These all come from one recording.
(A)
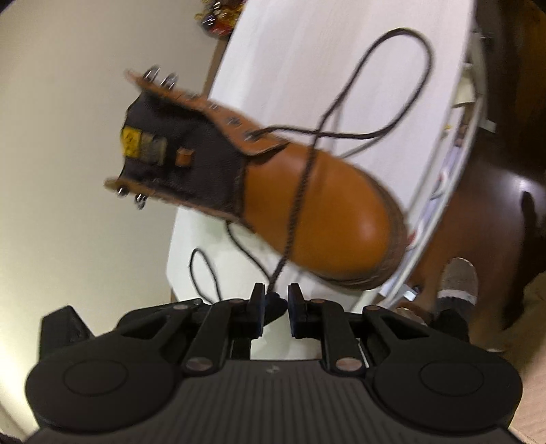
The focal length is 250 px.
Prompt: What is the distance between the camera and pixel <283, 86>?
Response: 28.4 cm from the camera.

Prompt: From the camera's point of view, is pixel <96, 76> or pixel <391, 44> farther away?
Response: It's pixel <96, 76>.

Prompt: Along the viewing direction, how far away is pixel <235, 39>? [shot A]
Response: 35.7 cm or so.

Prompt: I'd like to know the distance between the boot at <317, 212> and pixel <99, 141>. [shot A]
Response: Around 159.2 cm, point to point.

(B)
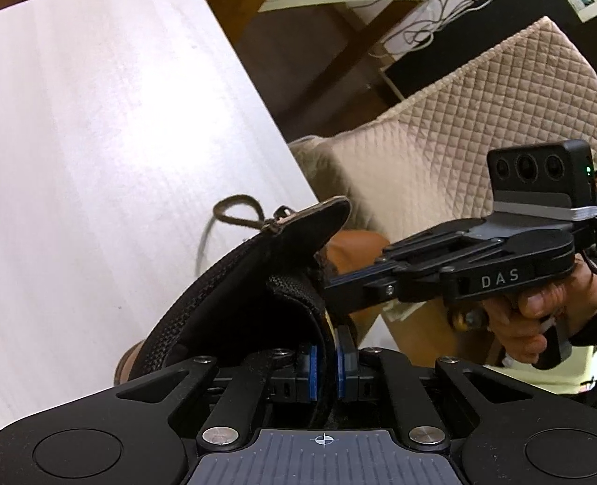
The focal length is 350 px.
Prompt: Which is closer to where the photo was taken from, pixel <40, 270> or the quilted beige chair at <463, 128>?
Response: The closer one is pixel <40, 270>.

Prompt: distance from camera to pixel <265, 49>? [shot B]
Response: It's 126.4 cm away.

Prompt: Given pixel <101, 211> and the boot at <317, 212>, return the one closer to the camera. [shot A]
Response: The boot at <317, 212> is closer to the camera.

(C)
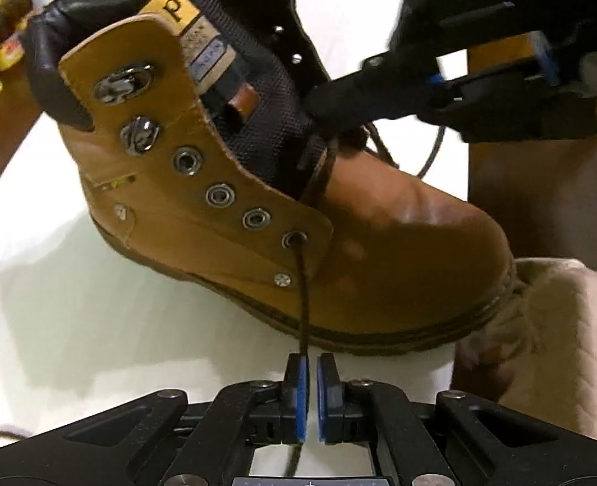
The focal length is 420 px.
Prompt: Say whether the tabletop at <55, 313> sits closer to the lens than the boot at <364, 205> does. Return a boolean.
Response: false

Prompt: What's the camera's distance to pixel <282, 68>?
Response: Close to 18.4 cm.

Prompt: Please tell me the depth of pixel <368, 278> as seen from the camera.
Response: 20.5 cm, roughly.

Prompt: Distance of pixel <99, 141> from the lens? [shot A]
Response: Pixel <99, 141> sits about 121.7 cm away.

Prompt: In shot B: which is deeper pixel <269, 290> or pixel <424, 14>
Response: The more distant is pixel <424, 14>.

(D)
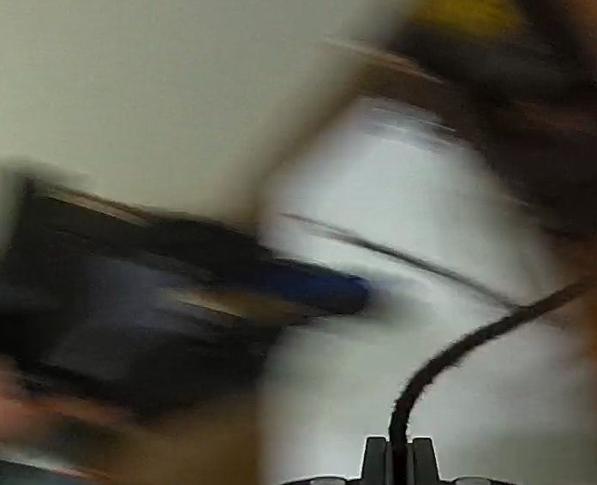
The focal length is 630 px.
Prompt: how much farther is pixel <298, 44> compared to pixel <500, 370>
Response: Looks like 159.6 cm.

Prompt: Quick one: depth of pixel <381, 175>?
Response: I'd estimate 52.0 cm.

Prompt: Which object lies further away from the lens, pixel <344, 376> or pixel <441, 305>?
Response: My answer is pixel <344, 376>.

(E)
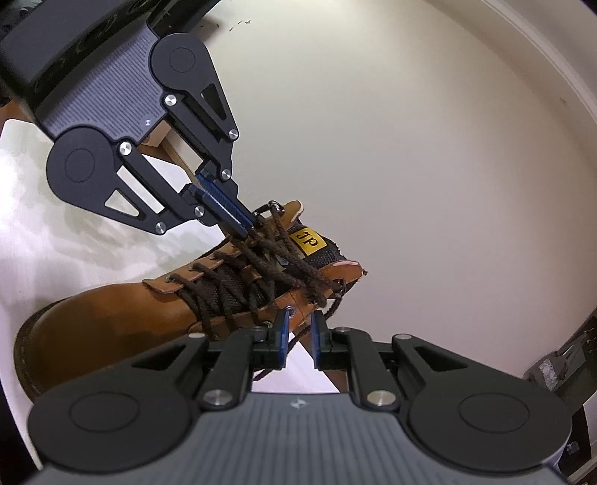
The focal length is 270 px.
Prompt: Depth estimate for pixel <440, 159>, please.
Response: Somewhere near 156.4 cm.

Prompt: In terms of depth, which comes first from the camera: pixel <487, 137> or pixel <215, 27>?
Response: Closer: pixel <487, 137>

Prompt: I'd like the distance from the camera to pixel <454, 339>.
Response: Pixel <454, 339> sits about 166.0 cm away.

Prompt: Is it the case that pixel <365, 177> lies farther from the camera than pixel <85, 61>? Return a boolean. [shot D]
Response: false

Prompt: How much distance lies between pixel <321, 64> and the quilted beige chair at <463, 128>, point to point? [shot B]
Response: Roughly 85.1 cm in a straight line.

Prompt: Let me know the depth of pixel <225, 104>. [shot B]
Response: Depth: 31.8 cm.

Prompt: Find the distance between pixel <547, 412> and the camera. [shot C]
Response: I'd say 50.9 cm.

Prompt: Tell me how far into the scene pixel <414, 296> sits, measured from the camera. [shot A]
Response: 68.3 cm.

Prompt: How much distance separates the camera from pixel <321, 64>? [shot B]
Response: Close to 141.6 cm.

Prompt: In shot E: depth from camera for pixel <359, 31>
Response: It's about 157.3 cm away.

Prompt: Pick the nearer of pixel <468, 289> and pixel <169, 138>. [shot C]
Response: Pixel <169, 138> is closer to the camera.

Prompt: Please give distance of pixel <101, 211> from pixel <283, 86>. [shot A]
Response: It comes to 157.7 cm.

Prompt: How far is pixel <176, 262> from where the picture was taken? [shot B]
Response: About 26.1 cm.

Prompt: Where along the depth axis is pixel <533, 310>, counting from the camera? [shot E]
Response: 144.6 cm, roughly.

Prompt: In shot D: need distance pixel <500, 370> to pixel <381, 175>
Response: Around 21.4 cm.

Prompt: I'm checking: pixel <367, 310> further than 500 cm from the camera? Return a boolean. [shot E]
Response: false

